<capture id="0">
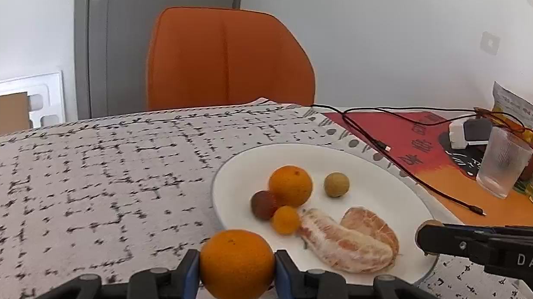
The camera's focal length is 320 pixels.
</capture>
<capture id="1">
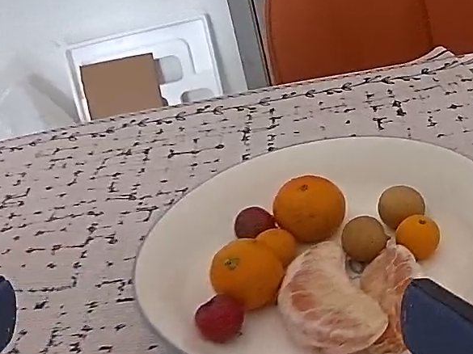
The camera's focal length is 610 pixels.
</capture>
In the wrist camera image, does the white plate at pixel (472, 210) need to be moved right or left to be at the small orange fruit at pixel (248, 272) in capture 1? left
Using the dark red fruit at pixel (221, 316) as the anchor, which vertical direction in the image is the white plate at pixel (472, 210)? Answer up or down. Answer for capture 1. up
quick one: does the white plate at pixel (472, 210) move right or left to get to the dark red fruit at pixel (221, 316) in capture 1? left
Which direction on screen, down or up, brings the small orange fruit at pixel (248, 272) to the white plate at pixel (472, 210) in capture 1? up
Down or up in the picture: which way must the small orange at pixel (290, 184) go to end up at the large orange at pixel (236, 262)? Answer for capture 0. down
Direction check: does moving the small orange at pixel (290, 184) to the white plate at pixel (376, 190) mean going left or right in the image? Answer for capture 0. right
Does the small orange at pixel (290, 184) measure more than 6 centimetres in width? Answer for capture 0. no
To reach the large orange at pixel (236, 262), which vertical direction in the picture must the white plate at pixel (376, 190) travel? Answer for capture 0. down
